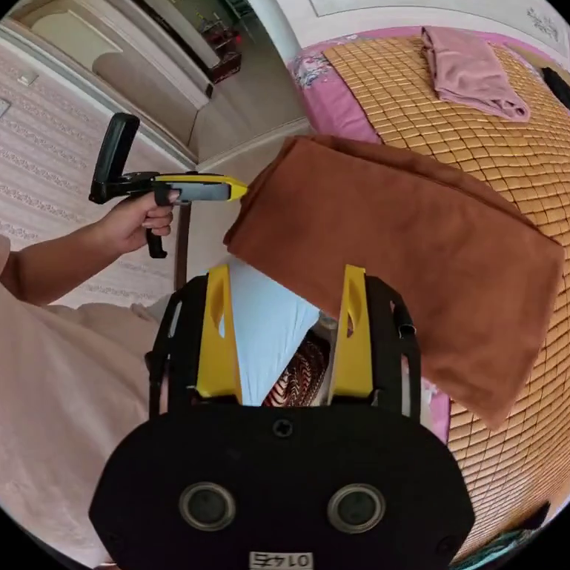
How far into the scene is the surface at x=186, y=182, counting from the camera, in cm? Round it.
Estimated at 19 cm.
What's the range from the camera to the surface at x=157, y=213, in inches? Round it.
Roughly 8 in.
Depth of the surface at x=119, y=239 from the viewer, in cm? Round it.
Its depth is about 20 cm.
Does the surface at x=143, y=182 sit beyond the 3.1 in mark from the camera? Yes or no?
yes
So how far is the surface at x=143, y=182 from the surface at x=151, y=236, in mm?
Roughly 72 mm.
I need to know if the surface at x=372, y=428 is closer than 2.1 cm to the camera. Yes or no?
no
